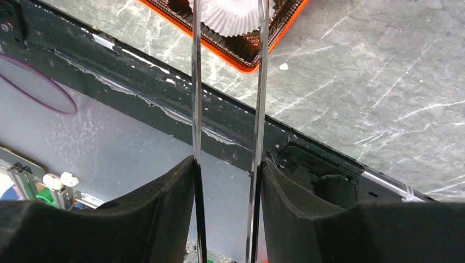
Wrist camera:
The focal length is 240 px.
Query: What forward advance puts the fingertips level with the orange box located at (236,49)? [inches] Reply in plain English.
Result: The approach-axis offset between the TCP and the orange box located at (236,49) is 5.3 in.
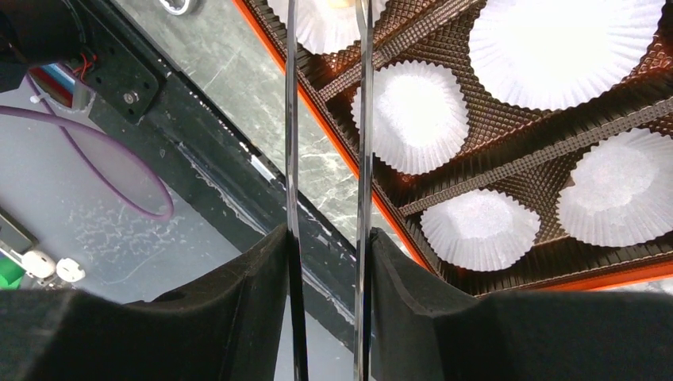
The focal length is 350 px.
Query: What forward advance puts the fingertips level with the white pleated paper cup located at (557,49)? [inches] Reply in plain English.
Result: The approach-axis offset between the TCP and the white pleated paper cup located at (557,49) is 4.8 in.
